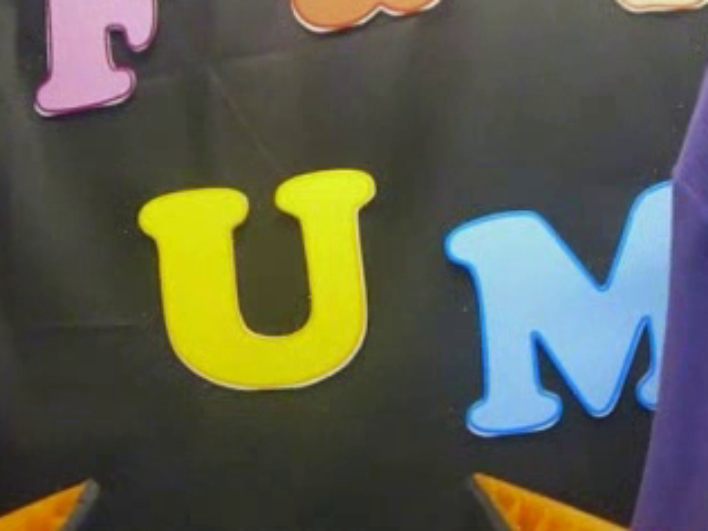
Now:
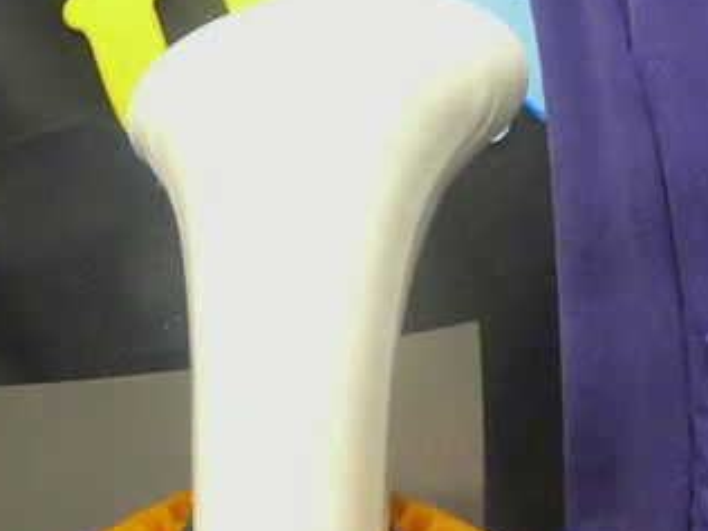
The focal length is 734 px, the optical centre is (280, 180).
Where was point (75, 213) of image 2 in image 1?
[95, 409]
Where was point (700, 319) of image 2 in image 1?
out of view
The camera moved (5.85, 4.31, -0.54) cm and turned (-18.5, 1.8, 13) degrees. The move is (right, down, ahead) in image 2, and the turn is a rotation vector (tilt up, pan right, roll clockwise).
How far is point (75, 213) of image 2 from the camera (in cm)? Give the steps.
In image 1: (95, 409)
Lens distortion: too large to triangulate
Depth by eye ≈ 99.4 cm
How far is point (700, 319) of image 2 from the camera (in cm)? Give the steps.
In image 1: out of view, so can't triangulate
Depth by eye ≈ 30.4 cm
